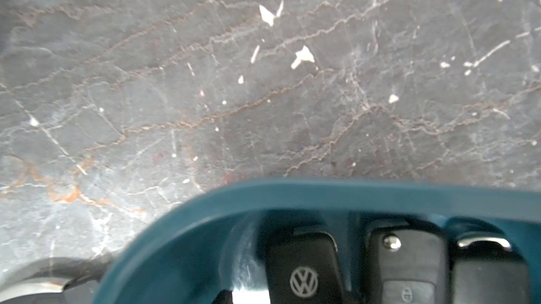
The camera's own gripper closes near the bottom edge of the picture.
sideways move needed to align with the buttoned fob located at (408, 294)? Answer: 1.9 in to the right
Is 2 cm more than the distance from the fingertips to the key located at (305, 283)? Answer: Yep
